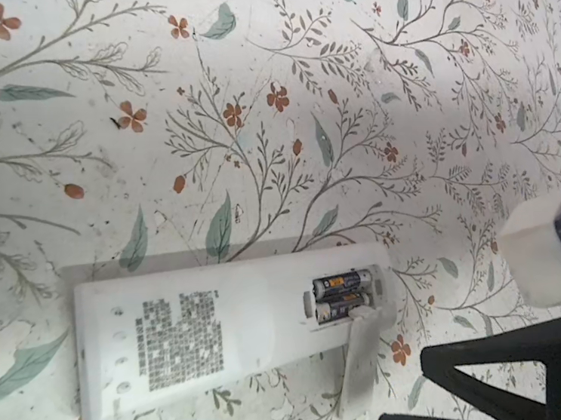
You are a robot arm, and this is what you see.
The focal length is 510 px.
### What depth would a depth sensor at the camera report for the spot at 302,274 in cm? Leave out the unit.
25.7

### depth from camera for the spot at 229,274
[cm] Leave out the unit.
22.9

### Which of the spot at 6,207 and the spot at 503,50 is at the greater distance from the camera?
spot at 503,50

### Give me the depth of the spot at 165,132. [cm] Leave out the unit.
23.7

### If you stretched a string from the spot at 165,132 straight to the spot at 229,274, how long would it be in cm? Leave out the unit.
6.9

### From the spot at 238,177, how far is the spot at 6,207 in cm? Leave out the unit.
11.0

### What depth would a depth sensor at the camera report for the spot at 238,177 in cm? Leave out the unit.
26.3

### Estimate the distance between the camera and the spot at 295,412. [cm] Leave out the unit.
26.8

